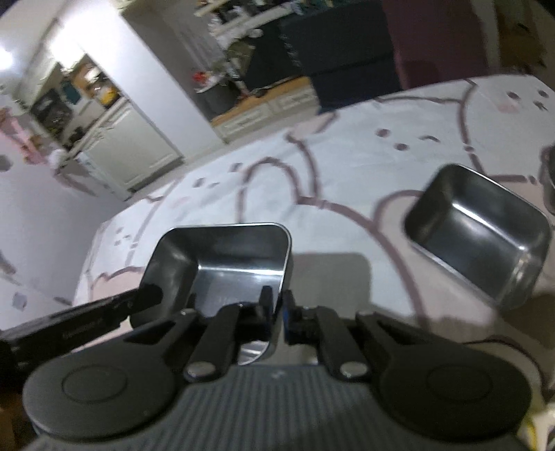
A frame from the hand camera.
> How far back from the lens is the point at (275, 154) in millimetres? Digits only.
417
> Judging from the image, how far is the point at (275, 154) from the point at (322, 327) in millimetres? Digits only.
375
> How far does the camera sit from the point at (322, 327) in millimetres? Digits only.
80
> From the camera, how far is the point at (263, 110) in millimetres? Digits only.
1868
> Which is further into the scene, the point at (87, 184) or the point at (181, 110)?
point at (181, 110)
